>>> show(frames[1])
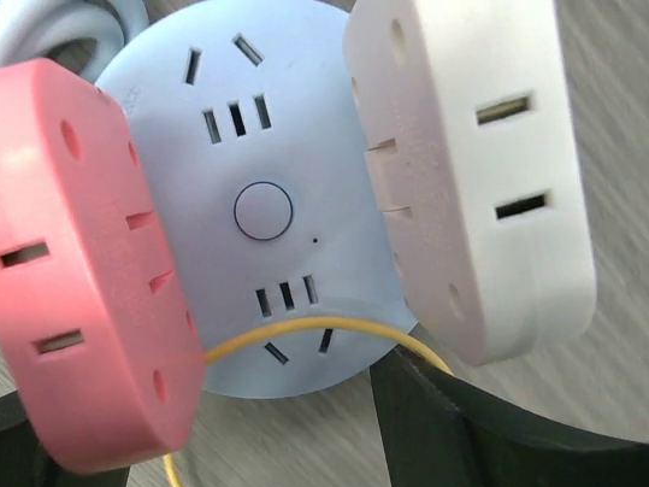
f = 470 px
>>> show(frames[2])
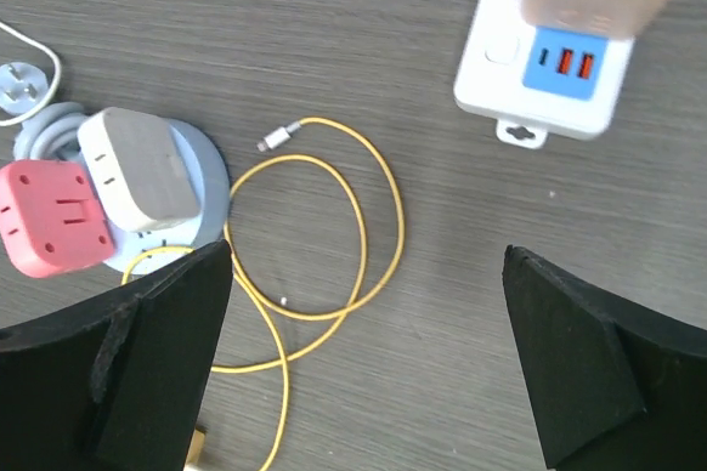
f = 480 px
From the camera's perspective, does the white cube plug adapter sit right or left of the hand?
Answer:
Left
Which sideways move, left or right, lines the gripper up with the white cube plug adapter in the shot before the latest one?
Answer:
Right
